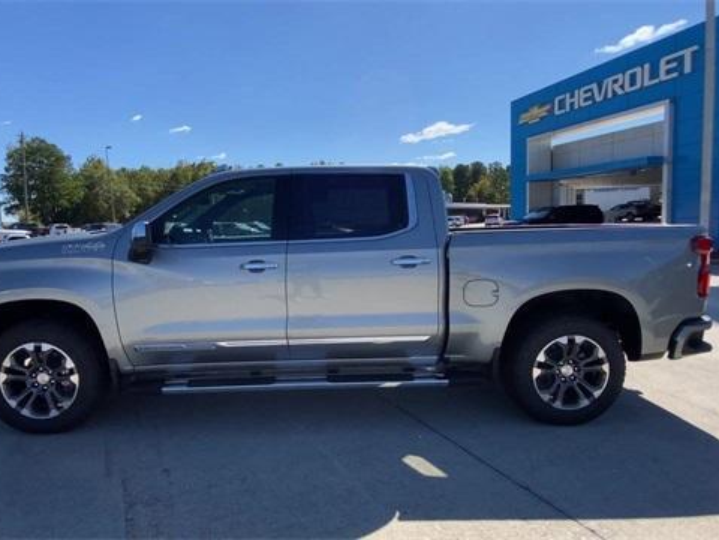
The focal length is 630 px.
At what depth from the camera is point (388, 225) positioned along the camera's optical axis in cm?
473

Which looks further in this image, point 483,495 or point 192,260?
point 192,260

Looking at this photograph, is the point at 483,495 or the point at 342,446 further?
the point at 342,446

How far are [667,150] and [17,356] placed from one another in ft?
76.2

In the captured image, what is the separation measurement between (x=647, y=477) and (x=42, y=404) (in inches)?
164

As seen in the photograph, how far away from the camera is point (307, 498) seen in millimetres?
3626

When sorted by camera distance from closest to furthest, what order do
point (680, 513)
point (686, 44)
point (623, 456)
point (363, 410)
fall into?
point (680, 513), point (623, 456), point (363, 410), point (686, 44)

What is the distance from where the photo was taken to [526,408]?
4.83 meters

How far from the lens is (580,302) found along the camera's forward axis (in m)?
5.07

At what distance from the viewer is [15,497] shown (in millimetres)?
3565

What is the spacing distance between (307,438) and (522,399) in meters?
1.63

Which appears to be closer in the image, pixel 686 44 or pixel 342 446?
pixel 342 446

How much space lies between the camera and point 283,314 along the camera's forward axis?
15.0 feet

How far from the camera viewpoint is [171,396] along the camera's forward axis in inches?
220

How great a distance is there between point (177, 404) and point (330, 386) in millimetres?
1603

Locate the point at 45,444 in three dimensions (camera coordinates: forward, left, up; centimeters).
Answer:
(435, 226, -126)

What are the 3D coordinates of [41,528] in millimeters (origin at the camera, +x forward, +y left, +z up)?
(3216, 1693, -1376)

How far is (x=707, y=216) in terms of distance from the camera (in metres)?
15.0

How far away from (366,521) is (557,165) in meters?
31.7

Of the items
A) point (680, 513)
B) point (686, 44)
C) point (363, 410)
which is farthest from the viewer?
point (686, 44)

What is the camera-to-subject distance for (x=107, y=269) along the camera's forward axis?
4.45m

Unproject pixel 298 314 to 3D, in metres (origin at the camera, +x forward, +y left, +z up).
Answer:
(4.57, 0.45, -0.32)

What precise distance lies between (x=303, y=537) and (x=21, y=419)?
255cm
